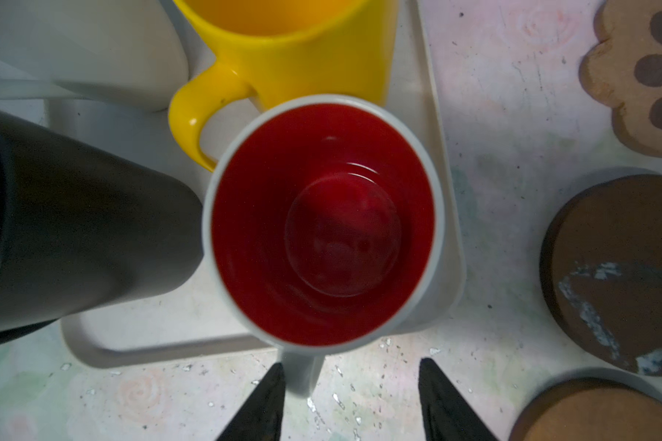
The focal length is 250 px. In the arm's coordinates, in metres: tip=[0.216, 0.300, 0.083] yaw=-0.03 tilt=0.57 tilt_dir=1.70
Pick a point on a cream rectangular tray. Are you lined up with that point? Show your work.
Cream rectangular tray: at (176, 325)
Spot straight below the gripper: (359, 319)
Offset right in the image ≈ -0.131 m
Offset up in the image ≈ -0.008 m
Image right, in the arm's axes = (cos(yaw), sin(yaw)) = (cos(-0.03), sin(-0.03)) = (1.000, -0.030)
Image up, in the arm's axes = (-sin(yaw), cos(yaw)) = (0.030, 1.000)
Move = offset right * image right + offset up * image up = -0.131 * (1.000, -0.030) + (-0.008) * (0.030, 1.000) = (-0.131, -0.004) m
Target = tip + move = (0.216, 0.300) + (-0.131, -0.004) = (0.085, 0.296) m
Distance to move = sqrt((-0.131)^2 + (-0.004)^2) = 0.131 m
Lined up (within 0.02 m)? 0.131 >= 0.02, so no
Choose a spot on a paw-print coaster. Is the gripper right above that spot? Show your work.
Paw-print coaster: at (639, 69)
Spot straight below the gripper: (359, 319)
Offset right in the image ≈ 0.178 m
Offset up in the image ≈ 0.151 m
Image right, in the arm's axes = (cos(yaw), sin(yaw)) = (cos(-0.03), sin(-0.03)) = (1.000, -0.030)
Image up, in the arm's axes = (-sin(yaw), cos(yaw)) = (0.030, 1.000)
Move = offset right * image right + offset up * image up = 0.178 * (1.000, -0.030) + 0.151 * (0.030, 1.000) = (0.183, 0.146) m
Target = tip + move = (0.216, 0.300) + (0.183, 0.146) = (0.399, 0.446) m
Distance to move = sqrt(0.183^2 + 0.146^2) = 0.234 m
Lined up (within 0.02 m)? 0.234 >= 0.02, so no
